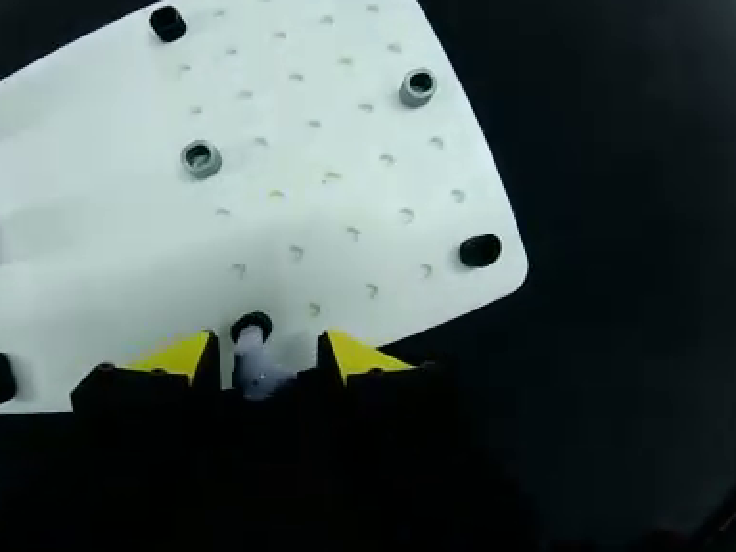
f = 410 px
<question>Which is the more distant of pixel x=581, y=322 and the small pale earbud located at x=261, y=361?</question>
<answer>pixel x=581, y=322</answer>
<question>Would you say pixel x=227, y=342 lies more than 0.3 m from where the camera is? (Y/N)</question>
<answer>N</answer>
